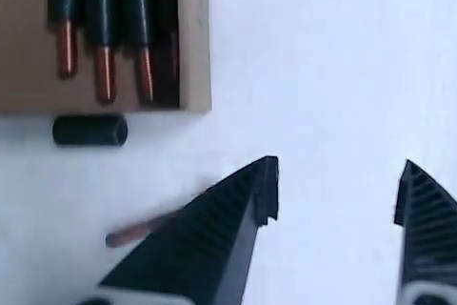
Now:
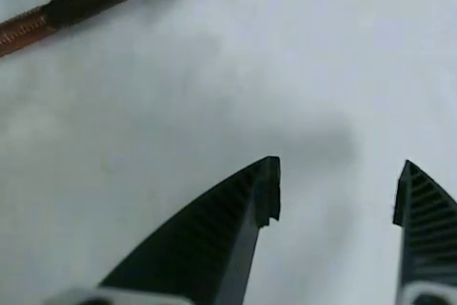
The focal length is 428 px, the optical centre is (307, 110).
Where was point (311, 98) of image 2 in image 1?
[299, 278]
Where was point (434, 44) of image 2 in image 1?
[374, 247]
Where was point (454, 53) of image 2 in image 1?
[386, 253]
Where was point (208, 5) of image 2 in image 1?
hidden
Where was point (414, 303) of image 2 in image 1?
on the gripper
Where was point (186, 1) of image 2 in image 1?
hidden
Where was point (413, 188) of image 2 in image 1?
on the gripper
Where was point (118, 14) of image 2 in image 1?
hidden
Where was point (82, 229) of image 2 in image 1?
out of view
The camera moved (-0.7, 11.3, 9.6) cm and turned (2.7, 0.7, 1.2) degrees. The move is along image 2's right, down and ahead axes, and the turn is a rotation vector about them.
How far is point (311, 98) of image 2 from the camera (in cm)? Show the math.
In image 1: (299, 278)
Lens distortion: small
Without the rotation = (299, 278) rotated by (-2.7, -0.7, -1.2) degrees = (297, 302)
Shift in y = 302 - 98 = 204 px
Pixels from centre = 302 - 110 = 192 px
Depth = (focal length · move down - pixels from centre · move ahead) / shift = (428 · 11.3 - 192 · 9.6) / 204 = (4836.4 - 1843.2) / 204 = 2993.2 / 204 = 14.7 cm
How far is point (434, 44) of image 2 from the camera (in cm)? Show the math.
In image 1: (374, 247)
Lens distortion: small
Without the rotation = (374, 247) rotated by (-2.7, -0.7, -1.2) degrees = (373, 268)
Shift in y = 268 - 44 = 224 px
Pixels from centre = 268 - 110 = 158 px
Depth = (focal length · move down - pixels from centre · move ahead) / shift = (428 · 11.3 - 158 · 9.6) / 224 = (4836.4 - 1516.8) / 224 = 3319.6 / 224 = 14.8 cm
